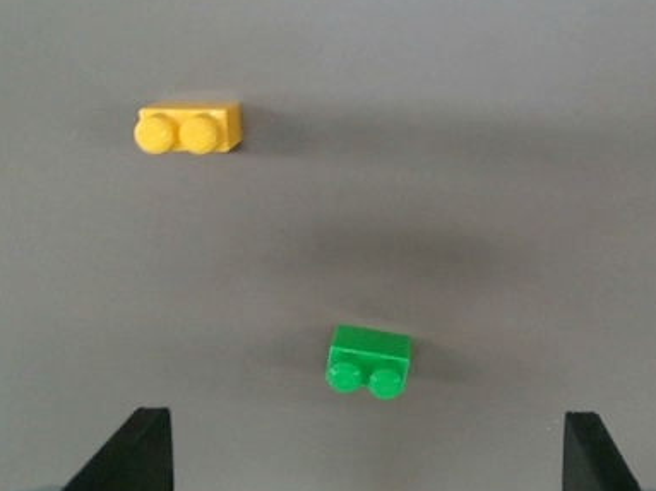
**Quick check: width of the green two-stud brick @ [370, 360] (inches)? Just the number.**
2.5

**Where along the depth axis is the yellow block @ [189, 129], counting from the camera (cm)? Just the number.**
45.9

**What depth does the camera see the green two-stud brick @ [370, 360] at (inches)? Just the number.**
20.5

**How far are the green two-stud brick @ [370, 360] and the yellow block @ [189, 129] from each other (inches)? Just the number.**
8.8

